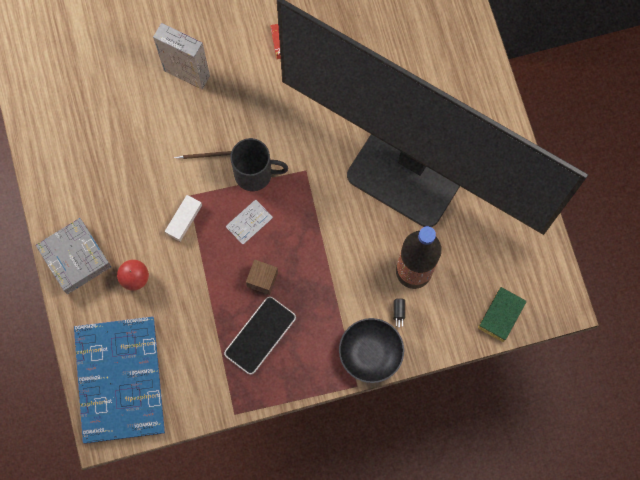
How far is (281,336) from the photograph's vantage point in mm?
2418

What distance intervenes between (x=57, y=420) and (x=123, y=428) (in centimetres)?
87.6

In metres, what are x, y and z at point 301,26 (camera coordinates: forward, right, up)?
(2.113, -0.033, 0.380)

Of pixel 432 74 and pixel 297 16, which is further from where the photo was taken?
pixel 432 74

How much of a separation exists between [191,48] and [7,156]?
1.167 meters

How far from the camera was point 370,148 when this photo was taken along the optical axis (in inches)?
99.13

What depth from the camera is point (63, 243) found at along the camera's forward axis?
2.433 metres

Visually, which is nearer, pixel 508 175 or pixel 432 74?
pixel 508 175

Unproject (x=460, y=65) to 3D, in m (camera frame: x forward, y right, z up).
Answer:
(2.577, 0.305, 0.379)

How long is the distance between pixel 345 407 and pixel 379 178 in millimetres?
904

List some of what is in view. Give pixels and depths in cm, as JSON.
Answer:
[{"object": "cube", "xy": [262, 277], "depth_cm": 240.5}, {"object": "block", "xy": [183, 218], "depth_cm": 246.4}]

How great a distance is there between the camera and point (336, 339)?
7.956ft

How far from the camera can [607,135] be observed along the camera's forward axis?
3387 mm

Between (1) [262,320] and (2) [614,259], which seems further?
(2) [614,259]

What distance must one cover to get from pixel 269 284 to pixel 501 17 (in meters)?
1.355

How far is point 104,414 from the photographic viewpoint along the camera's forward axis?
2.374 meters

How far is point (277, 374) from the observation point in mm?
2407

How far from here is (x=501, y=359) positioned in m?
3.226
